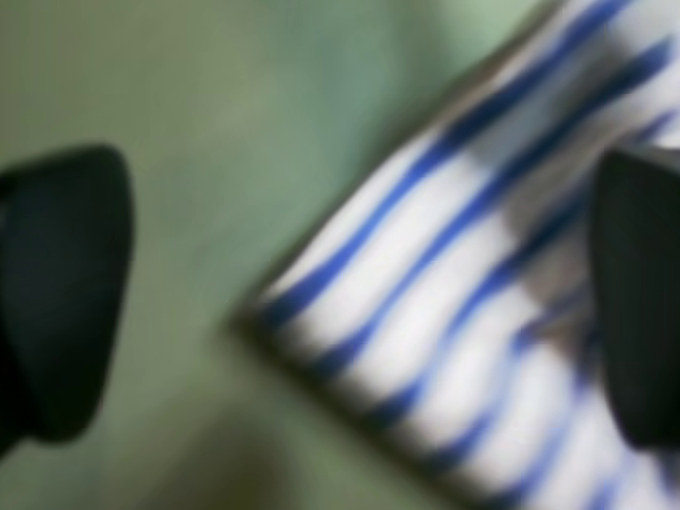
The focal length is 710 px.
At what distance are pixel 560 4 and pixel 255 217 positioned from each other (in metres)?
0.132

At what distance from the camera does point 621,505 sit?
0.189m

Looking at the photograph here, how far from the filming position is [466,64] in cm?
21.5

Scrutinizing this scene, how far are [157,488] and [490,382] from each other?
0.087 m

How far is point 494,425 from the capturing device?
18.4cm

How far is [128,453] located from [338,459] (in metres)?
0.048

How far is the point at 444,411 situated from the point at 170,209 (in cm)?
8.5

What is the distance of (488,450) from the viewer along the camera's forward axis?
0.597ft

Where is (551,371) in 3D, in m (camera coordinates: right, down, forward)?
(0.058, 0.032, 0.194)

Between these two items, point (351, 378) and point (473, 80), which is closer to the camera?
point (351, 378)

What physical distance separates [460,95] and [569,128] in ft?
0.121

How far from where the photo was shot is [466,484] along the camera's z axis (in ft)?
0.590

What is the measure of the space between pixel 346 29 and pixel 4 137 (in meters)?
0.096

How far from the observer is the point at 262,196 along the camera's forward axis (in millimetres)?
182

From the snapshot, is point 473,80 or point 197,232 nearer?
point 197,232

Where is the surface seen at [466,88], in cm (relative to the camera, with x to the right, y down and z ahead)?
(3.8, -5.1, 21.2)

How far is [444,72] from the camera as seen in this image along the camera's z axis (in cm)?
21.2

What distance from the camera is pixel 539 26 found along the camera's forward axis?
0.740ft

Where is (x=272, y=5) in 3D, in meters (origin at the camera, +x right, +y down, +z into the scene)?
(-0.019, -0.070, 0.198)

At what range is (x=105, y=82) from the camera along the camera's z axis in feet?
0.577
